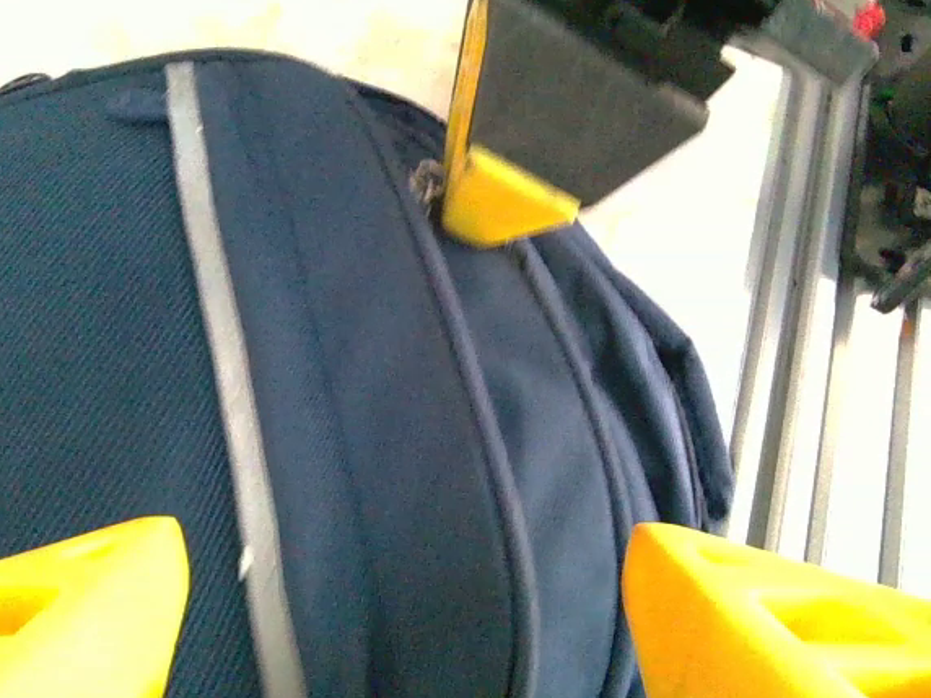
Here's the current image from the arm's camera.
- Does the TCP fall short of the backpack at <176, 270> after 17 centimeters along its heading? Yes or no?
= No
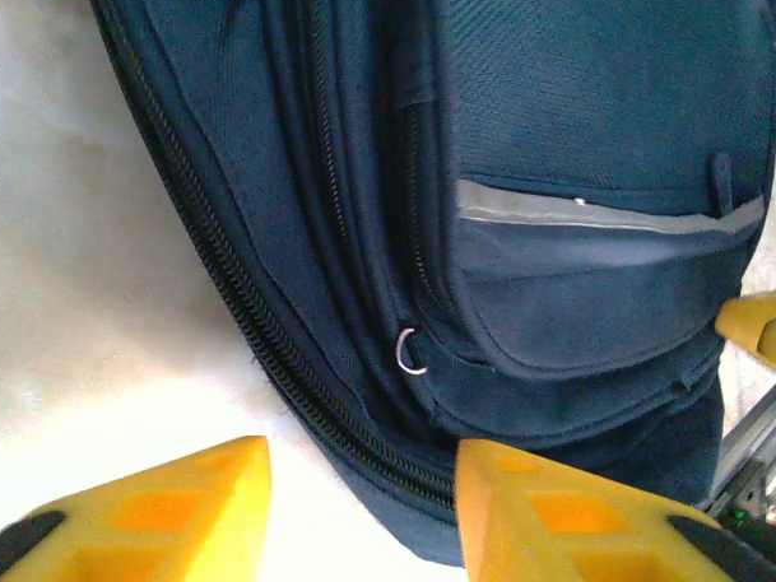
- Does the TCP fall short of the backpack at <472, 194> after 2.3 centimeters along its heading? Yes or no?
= Yes
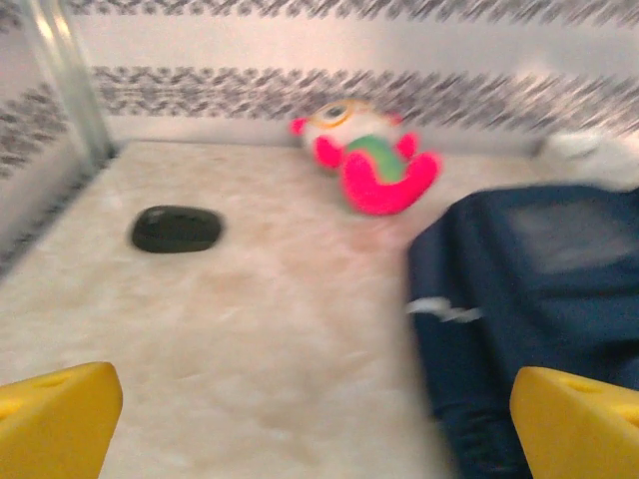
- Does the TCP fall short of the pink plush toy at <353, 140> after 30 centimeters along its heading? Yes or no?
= Yes
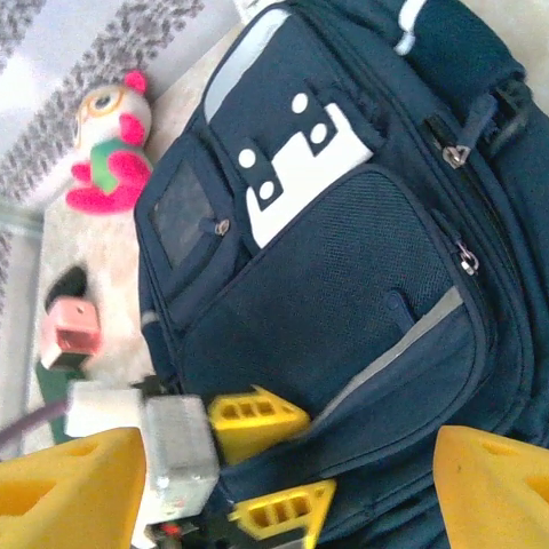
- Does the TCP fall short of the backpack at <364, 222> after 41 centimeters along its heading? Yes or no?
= No
